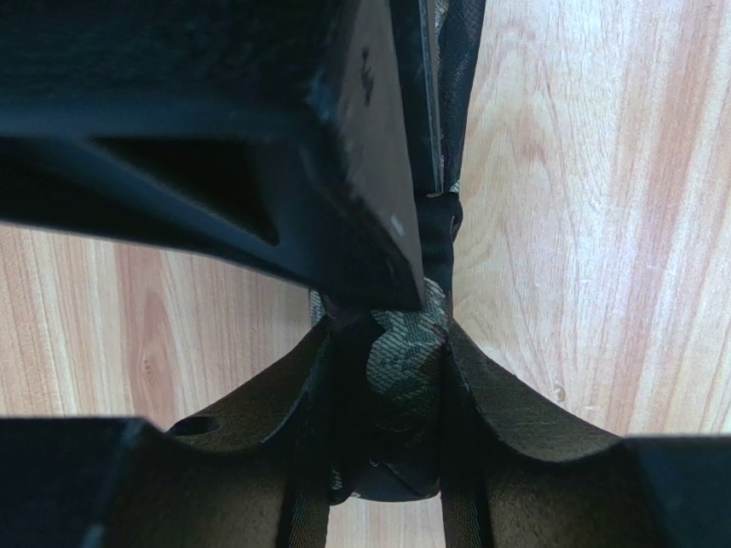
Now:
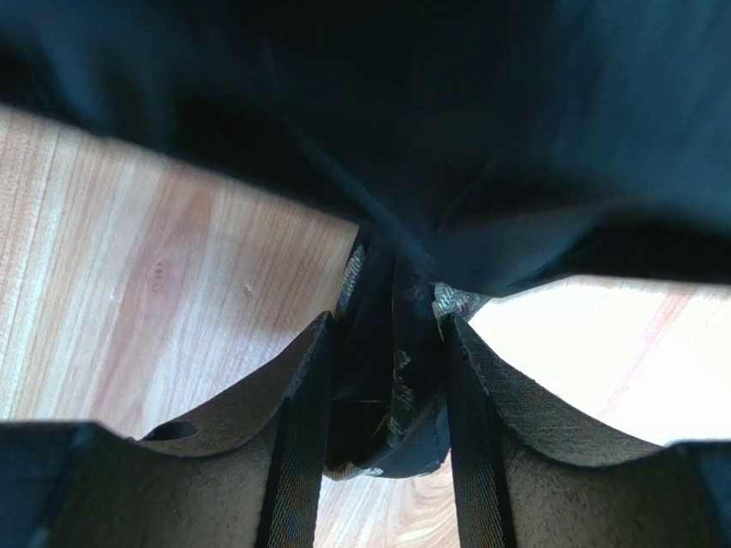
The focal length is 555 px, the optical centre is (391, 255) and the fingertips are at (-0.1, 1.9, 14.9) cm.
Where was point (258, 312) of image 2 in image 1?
[235, 379]
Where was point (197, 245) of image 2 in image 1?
[166, 338]
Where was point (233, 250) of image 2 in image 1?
[194, 333]
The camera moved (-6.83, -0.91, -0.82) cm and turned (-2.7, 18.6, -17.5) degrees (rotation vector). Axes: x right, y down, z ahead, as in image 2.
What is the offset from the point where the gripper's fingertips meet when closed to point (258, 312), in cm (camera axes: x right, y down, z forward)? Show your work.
Same point in image 1: (235, 379)
Lens distortion: small
Corrected for the turn = (235, 379) rotated by (2.7, -18.6, 17.5) degrees = (-16, 279)
Parallax in x = -16 - 258 = -274 px
Pixels from centre = -16 - 391 = -407 px
Depth = (focal length * move right - pixels from centre * move ahead) / parallax = (555 * (-6.83) - (-407) * (-0.82)) / (-274) = (-3790.65 - 333.74) / (-274) = -4124.39 / (-274) = 15.1 cm
Right of the camera = (x - centre x) * depth / focal length = (258 - 391) * 15.1 / 555 = -3.6 cm
Down from the camera = (y - centre y) * depth / focal length = (312 - 255) * 15.1 / 555 = 1.6 cm
Offset = (right, down, depth) - fingertips = (-3.6, 1.6, 15.1) - (-0.1, 1.9, 14.9) = (-3.5, -0.3, 0.2) cm
Between the fingers? maybe
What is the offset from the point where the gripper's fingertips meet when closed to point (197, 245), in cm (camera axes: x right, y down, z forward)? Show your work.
Same point in image 1: (166, 338)
Lens distortion: small
Corrected for the turn = (166, 338) rotated by (2.7, -18.6, 17.5) degrees = (-97, 208)
Parallax in x = -97 - 197 = -294 px
Pixels from centre = -97 - 391 = -488 px
Depth = (focal length * move right - pixels from centre * move ahead) / parallax = (555 * (-6.83) - (-488) * (-0.82)) / (-294) = (-3790.65 - 400.16) / (-294) = -4190.81 / (-294) = 14.3 cm
Right of the camera = (x - centre x) * depth / focal length = (197 - 391) * 14.3 / 555 = -5.0 cm
Down from the camera = (y - centre y) * depth / focal length = (245 - 255) * 14.3 / 555 = -0.3 cm
Offset = (right, down, depth) - fingertips = (-5.0, -0.3, 14.3) - (-0.1, 1.9, 14.9) = (-4.9, -2.2, -0.6) cm
Between the fingers? no
